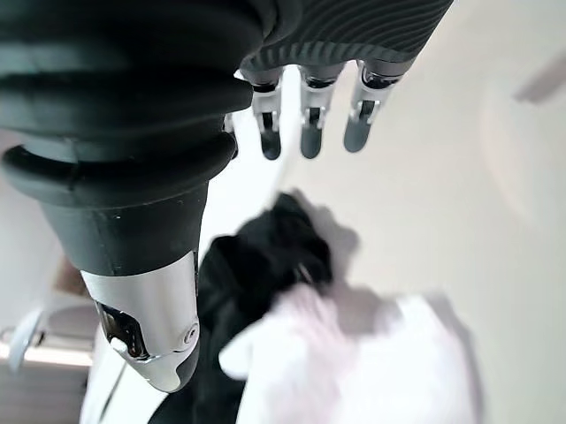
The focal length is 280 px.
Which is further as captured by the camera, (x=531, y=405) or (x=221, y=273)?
(x=221, y=273)

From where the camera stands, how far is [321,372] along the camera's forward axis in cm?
21.3

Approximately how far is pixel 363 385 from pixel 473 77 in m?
0.304

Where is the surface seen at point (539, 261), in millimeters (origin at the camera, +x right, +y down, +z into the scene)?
(190, 26, 196)

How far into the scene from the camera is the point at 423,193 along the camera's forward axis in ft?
0.890

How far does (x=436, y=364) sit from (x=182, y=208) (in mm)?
223

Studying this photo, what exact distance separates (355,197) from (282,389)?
220 millimetres

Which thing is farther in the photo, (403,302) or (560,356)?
(403,302)

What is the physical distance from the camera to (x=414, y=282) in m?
0.249

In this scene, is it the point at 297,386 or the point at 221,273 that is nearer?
the point at 297,386

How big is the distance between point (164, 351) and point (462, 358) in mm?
222

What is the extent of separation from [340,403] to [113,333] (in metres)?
0.189

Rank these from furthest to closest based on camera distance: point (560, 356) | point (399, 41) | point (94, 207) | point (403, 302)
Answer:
point (403, 302), point (560, 356), point (399, 41), point (94, 207)

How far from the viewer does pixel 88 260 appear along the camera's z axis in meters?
0.061

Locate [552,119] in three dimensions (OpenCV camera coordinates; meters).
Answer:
(0.221, -0.083, 0.216)

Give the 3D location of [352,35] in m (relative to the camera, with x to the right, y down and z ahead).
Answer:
(0.026, -0.060, 0.088)

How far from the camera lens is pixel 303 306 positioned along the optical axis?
11.17 inches

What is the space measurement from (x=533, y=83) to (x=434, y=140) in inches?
3.27

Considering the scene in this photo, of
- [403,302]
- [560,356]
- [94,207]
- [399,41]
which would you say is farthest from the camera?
[403,302]

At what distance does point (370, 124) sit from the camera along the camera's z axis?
5.97 inches

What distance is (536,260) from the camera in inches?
7.77

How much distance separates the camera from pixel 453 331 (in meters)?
0.215

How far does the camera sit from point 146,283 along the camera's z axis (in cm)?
6.8
